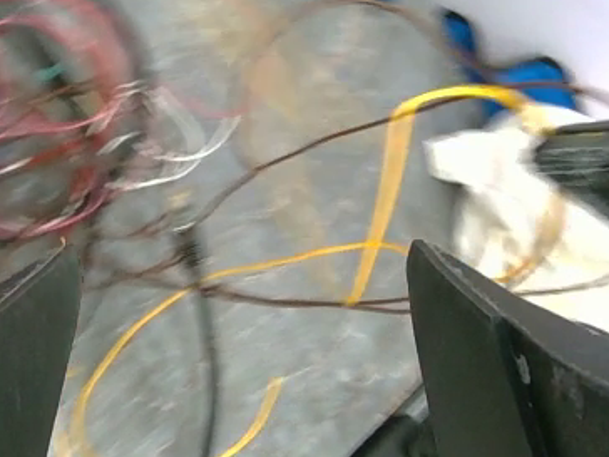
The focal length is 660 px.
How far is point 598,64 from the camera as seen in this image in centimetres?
71.0

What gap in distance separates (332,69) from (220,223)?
213 millimetres

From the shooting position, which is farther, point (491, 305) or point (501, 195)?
point (501, 195)

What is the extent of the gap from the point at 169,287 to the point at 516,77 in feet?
1.597

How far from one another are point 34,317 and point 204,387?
30.2 cm

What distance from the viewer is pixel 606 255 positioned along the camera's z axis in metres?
0.603

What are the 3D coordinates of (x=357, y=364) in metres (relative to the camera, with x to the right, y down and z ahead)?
(0.038, 0.101, 0.503)

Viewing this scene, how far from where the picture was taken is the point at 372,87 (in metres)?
0.619

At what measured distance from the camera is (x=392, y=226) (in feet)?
1.901

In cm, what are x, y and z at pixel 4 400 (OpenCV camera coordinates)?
(-4.7, 2.7, 10.0)

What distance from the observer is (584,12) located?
27.54 inches

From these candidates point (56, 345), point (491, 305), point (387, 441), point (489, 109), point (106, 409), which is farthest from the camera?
point (489, 109)

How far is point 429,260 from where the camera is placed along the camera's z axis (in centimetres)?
13.5

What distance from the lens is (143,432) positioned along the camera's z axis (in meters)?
0.368

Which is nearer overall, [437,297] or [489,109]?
[437,297]

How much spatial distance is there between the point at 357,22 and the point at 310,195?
216 mm

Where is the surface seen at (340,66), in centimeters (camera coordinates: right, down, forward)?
(3.2, -14.8, 59.4)

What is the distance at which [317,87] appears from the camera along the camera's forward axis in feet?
1.843

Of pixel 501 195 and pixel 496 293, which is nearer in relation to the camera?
pixel 496 293

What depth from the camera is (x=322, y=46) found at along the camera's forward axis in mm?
585

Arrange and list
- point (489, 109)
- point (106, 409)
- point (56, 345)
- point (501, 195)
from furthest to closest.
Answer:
point (489, 109), point (501, 195), point (106, 409), point (56, 345)

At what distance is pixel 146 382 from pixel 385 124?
13.65 inches

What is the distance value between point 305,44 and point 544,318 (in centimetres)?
49.9
